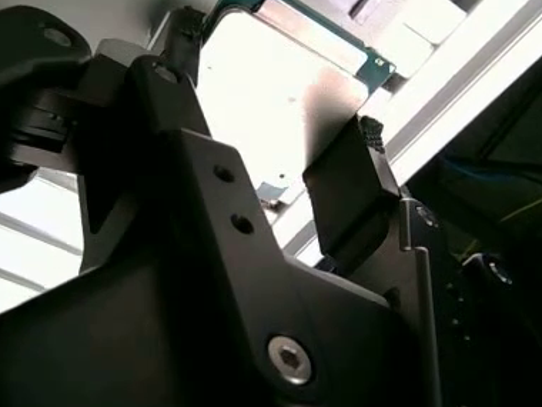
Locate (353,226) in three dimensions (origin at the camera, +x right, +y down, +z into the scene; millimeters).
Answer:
(21, 6, 147)

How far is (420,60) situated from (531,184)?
4.078 ft

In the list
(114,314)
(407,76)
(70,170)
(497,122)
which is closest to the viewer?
(114,314)

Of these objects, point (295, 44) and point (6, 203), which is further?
point (6, 203)

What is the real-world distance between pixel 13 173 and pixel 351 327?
0.234ft

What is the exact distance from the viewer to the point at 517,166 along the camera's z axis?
3.576 feet

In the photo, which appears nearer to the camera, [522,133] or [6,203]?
[6,203]

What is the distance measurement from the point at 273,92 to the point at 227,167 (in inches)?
2.54

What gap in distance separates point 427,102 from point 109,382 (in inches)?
8.15

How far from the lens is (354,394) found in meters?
0.081

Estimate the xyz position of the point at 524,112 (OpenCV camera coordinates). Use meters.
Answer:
(0.512, -0.185, 1.195)

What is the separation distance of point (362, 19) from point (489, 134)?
1.121 m

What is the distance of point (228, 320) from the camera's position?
6.9 centimetres

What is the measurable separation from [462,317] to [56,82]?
3.34 inches

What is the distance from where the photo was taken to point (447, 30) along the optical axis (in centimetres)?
22.2

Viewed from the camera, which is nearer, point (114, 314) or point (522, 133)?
point (114, 314)

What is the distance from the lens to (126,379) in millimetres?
64

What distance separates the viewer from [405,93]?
0.239 m

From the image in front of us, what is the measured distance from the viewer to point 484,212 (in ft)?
4.569

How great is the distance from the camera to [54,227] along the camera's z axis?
0.884 ft

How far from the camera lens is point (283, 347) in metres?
0.070

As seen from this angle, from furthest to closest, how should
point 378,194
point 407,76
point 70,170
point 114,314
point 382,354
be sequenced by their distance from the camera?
point 407,76 → point 378,194 → point 70,170 → point 382,354 → point 114,314

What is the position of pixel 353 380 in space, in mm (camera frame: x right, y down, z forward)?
(12, 26, 83)
